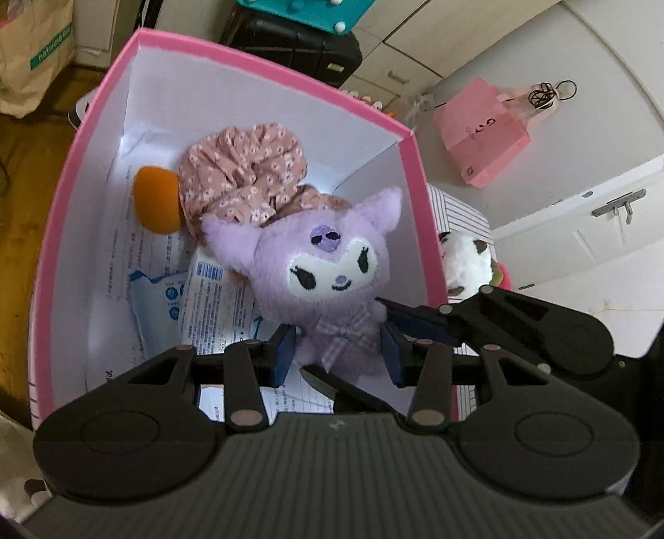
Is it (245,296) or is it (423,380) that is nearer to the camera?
(423,380)

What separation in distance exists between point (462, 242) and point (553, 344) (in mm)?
211

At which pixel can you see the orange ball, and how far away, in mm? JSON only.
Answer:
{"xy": [158, 199], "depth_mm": 161}

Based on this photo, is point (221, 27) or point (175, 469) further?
point (221, 27)

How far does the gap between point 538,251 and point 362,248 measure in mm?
1180

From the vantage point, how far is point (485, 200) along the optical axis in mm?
884

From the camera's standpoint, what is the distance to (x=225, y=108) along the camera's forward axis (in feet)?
0.563

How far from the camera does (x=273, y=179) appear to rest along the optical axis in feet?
0.514

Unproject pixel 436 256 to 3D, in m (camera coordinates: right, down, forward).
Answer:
(0.064, 0.000, 0.187)

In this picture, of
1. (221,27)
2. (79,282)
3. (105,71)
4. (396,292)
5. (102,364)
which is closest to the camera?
(79,282)

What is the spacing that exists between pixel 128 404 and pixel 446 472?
68 mm

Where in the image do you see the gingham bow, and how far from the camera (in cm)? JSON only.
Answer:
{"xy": [342, 332], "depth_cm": 14.2}

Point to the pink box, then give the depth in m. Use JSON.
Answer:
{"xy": [419, 232], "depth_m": 0.199}

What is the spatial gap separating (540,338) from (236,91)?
21.1cm

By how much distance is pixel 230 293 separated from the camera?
0.165 meters

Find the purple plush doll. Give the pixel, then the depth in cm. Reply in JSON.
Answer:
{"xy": [332, 274], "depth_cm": 14.0}

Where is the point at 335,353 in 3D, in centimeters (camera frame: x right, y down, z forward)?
(0.1, 4.5, 13.9)

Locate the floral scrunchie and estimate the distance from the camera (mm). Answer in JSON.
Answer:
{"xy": [245, 166], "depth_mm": 150}

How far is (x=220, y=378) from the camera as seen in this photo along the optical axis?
0.085 metres

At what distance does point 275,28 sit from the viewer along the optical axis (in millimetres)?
534

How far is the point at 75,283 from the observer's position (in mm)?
107

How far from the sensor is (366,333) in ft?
0.472
